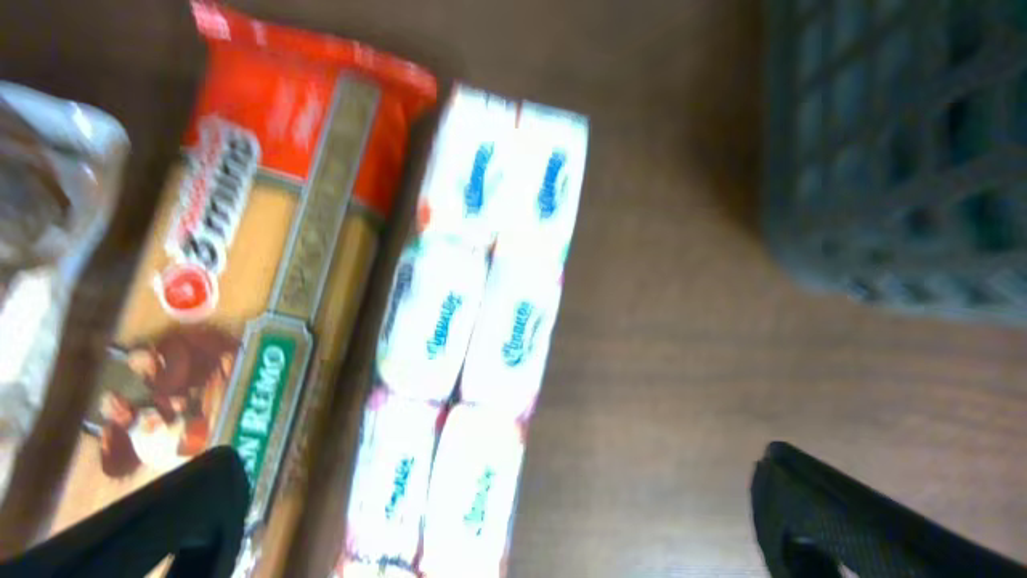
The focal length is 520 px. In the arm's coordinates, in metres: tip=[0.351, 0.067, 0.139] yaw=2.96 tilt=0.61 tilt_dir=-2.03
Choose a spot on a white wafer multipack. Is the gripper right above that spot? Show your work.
White wafer multipack: pixel (474, 305)
Where the gripper would land: (467, 422)
Gap right in the image ~ 0.002 m
Gap up in the image ~ 0.038 m
Image right, in the arm's axes = (cos(yaw), sin(yaw)) = (cos(2.96), sin(2.96)) = (-0.984, 0.181)
Image up, in the arm's axes = (-sin(yaw), cos(yaw)) = (-0.181, -0.984)
Move = gap right * image right + gap up * image up = 0.002 * (-0.984, 0.181) + 0.038 * (-0.181, -0.984) = (-0.009, -0.037) m
New position = tip + move = (0.351, 0.067) + (-0.009, -0.037) = (0.342, 0.030) m
Length of the move = sqrt((-0.009)**2 + (-0.037)**2) = 0.038 m
Lined up (within 0.02 m)? 0.038 >= 0.02, so no
